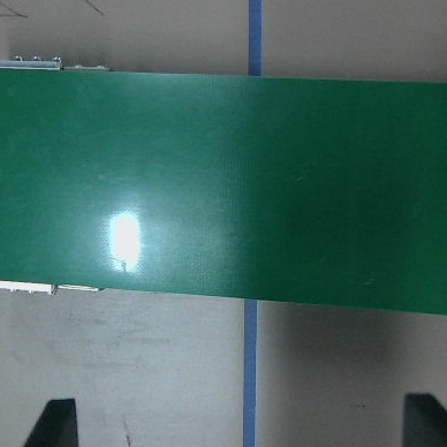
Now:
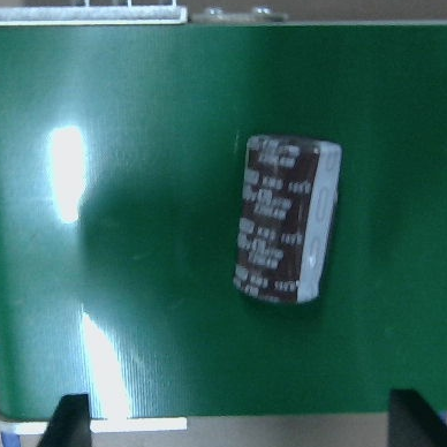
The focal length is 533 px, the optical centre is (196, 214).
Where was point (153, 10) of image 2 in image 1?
[46, 63]
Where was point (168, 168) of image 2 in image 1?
[49, 142]
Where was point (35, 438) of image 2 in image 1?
out of view
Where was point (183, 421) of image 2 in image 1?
[48, 288]
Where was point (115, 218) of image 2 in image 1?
[22, 166]
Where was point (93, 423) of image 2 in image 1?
[0, 283]
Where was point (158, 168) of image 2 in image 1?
[44, 141]
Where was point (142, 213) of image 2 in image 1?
[35, 164]
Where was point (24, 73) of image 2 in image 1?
out of view
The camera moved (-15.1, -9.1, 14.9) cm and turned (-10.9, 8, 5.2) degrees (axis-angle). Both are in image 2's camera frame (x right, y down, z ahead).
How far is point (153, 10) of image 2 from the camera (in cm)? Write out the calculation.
Match in image 1: (46, 63)
Lens distortion: small
Without the rotation = (46, 63) rotated by (10.9, -8, -5.2) degrees = (-74, -46)
Disparity in x = -74 − 153 = -227 px
Pixels from centre = -74 − 196 = -270 px
Depth = (focal length × move right − pixels from centre × move ahead) / disparity = (533 × (-15.1) − (-270) × 14.9) / (-227) = (-8048.3 − (-4023)) / (-227) = -4025.3 / (-227) = 17.7 cm
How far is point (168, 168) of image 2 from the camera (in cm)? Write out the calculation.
Match in image 1: (49, 142)
Lens distortion: small
Without the rotation = (49, 142) rotated by (10.9, -8, -5.2) degrees = (-55, 47)
Disparity in x = -55 − 168 = -223 px
Pixels from centre = -55 − 196 = -251 px
Depth = (focal length × move right − pixels from centre × move ahead) / disparity = (533 × (-15.1) − (-251) × 14.9) / (-223) = (-8048.3 − (-3739.9)) / (-223) = -4308.4 / (-223) = 19.3 cm
